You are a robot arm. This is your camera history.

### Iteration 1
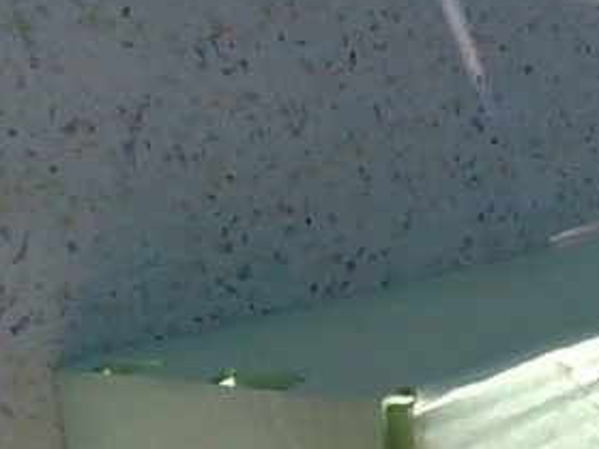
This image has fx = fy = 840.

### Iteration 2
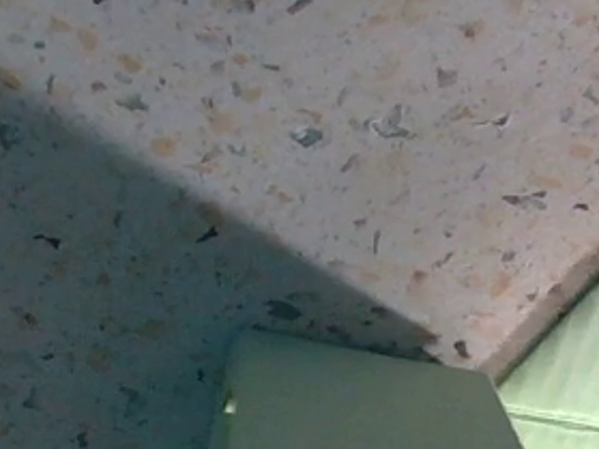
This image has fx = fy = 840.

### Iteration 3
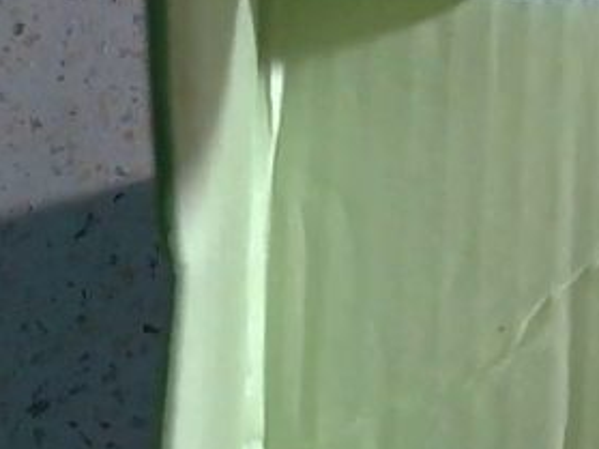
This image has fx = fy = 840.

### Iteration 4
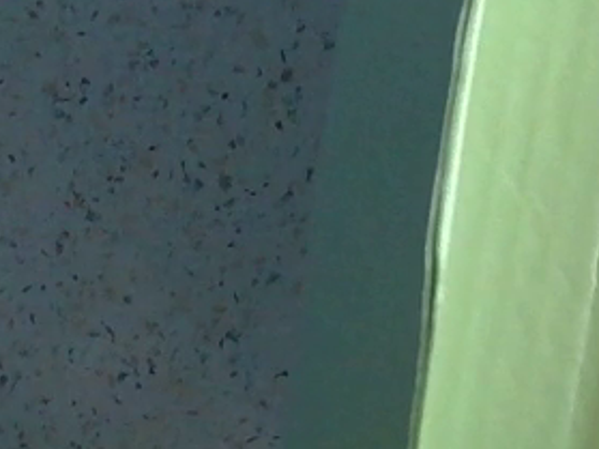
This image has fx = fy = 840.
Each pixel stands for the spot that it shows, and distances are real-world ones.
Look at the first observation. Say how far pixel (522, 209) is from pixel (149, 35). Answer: approximately 11.8 centimeters
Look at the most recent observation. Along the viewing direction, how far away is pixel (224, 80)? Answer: approximately 20.8 centimeters
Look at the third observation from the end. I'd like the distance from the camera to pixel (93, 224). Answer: approximately 12.1 centimeters
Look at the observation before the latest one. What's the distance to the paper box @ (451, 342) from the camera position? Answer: approximately 7.1 centimeters
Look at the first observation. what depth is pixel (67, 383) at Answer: approximately 15.7 centimeters
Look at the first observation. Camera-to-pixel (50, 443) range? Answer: approximately 16.2 centimeters
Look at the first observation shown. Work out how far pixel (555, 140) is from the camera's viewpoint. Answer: approximately 24.9 centimeters
